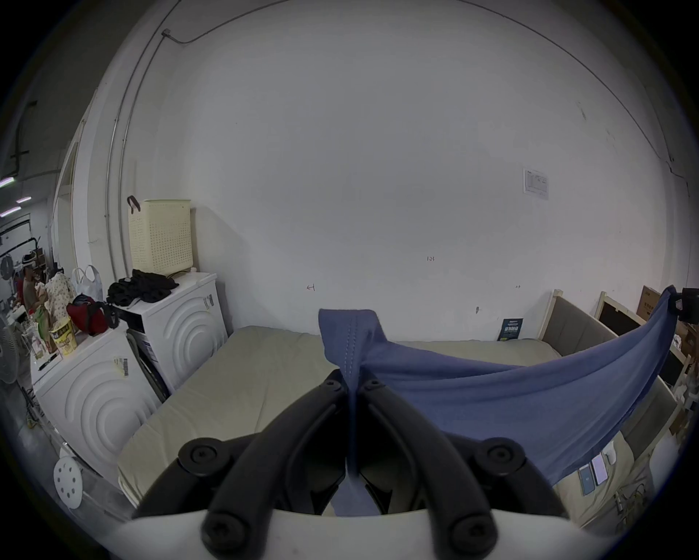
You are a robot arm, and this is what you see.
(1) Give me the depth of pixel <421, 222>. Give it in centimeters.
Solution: 98.5 centimeters.
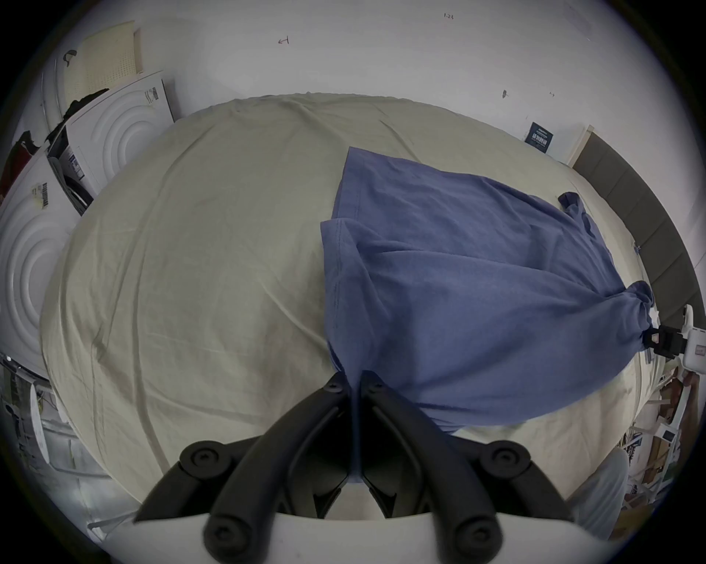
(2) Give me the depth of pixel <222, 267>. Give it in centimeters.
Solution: 16.3 centimeters.
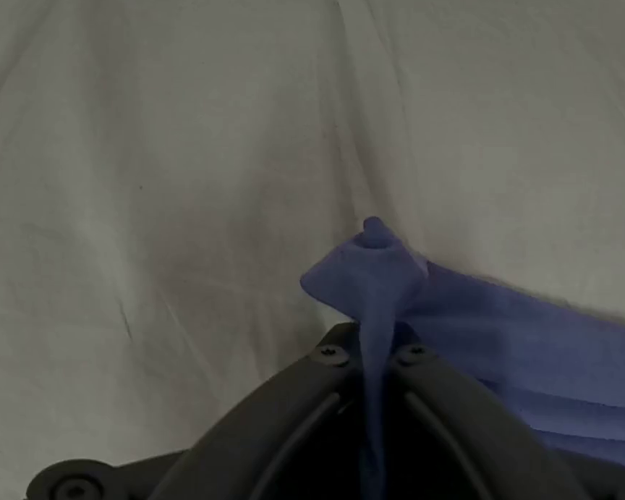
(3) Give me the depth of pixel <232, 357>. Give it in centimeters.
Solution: 12.6 centimeters.
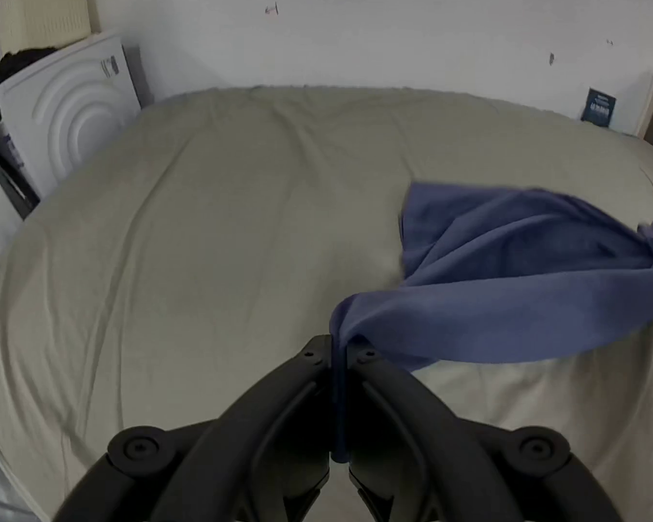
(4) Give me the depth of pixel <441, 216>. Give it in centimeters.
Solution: 31.3 centimeters.
